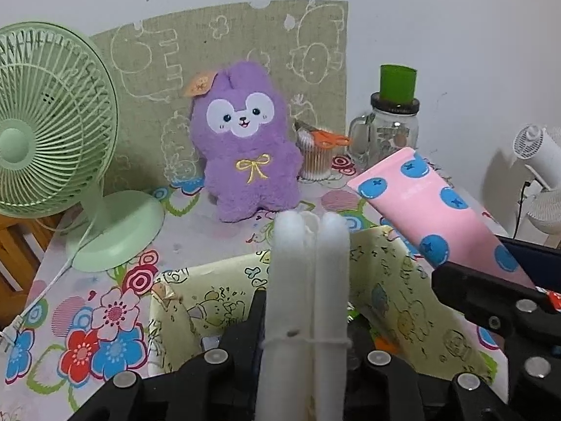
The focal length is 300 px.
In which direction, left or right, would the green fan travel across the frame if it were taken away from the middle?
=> left
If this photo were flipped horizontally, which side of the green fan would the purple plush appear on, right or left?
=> left
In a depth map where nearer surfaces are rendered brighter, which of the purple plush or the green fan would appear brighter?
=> the green fan
